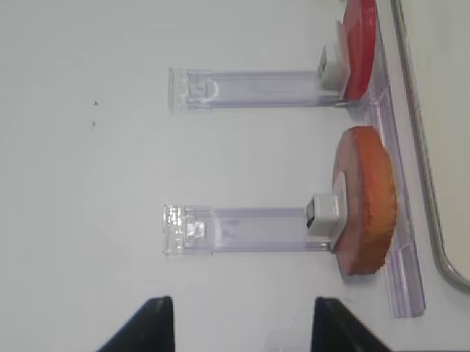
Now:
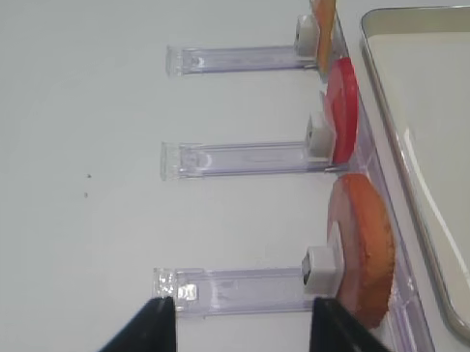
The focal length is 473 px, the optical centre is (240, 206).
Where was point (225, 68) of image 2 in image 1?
out of view
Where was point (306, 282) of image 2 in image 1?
[309, 226]
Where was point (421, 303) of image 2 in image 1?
[416, 249]
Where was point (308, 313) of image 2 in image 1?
[309, 252]
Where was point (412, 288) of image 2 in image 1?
[409, 233]
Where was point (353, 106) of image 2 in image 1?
[370, 45]
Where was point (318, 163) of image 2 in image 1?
[329, 97]
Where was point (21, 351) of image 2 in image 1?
[41, 278]
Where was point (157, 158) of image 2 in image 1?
[163, 85]
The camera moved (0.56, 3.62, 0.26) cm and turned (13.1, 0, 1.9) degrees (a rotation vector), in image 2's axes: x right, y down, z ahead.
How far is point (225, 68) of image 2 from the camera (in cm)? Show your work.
In image 1: out of view, so can't triangulate
Estimated depth ≈ 48.5 cm
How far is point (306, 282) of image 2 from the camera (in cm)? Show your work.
In image 1: (309, 226)
Lens distortion: small
Corrected for the turn = (309, 226) rotated by (-13.1, 0, -1.9) degrees = (314, 335)
Parallax in y = 335 - 282 = 53 px
Pixels from centre = 335 - 206 = 129 px
Depth = (focal length * move down - pixels from centre * move ahead) / parallax = (473 * 3.62 - 129 * 0.26) / 53 = (1712.26 - 33.54) / 53 = 1678.72 / 53 = 31.7 cm
